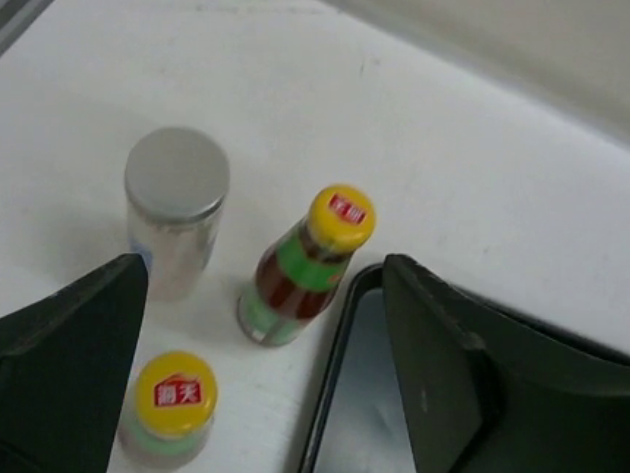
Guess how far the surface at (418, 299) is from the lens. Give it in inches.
About 4.5 inches
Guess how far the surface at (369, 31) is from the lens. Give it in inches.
About 23.8 inches
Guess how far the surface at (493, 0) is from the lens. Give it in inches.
About 22.8 inches
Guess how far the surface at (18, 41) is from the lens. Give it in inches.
About 19.1 inches
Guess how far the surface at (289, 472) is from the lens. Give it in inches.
About 16.1 inches
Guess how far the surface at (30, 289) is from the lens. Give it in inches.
About 16.0 inches
